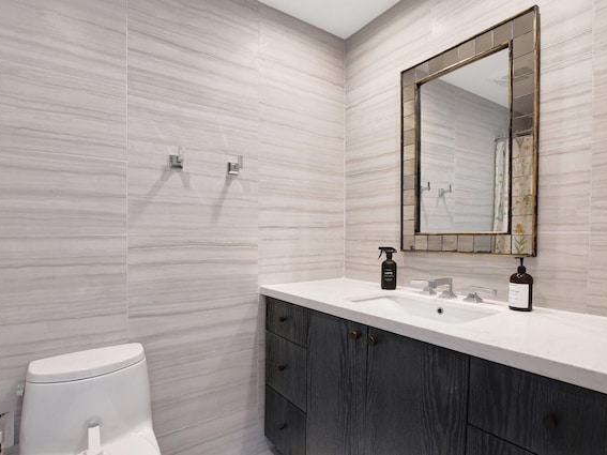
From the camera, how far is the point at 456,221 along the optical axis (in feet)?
5.01

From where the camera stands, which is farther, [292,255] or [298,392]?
[292,255]

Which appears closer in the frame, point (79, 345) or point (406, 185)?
point (79, 345)

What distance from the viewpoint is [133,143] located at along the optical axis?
4.73 feet

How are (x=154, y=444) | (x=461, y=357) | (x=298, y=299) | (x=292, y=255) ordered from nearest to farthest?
(x=461, y=357) → (x=154, y=444) → (x=298, y=299) → (x=292, y=255)

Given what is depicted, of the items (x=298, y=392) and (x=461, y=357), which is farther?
(x=298, y=392)

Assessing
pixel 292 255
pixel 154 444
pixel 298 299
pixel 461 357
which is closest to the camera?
pixel 461 357

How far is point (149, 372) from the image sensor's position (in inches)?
58.1

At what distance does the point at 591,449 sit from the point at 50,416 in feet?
4.99

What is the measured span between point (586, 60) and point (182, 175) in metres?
1.63

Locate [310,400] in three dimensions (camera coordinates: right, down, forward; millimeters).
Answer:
(33, 754, 1437)

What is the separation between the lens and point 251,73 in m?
1.76

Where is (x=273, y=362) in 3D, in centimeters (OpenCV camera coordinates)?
(-15, 70, 171)

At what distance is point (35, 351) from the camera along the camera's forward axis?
1263 millimetres

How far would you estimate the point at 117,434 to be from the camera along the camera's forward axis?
1225mm

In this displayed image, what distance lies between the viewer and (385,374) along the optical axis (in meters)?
1.10

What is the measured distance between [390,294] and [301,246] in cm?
59

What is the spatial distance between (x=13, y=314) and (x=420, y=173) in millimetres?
1814

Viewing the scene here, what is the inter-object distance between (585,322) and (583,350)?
34 centimetres

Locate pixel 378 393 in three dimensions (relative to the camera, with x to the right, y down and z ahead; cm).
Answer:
(26, 57, 113)

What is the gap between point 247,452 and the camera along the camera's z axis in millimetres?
1736

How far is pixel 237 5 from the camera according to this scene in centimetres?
171

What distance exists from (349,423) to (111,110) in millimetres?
1574
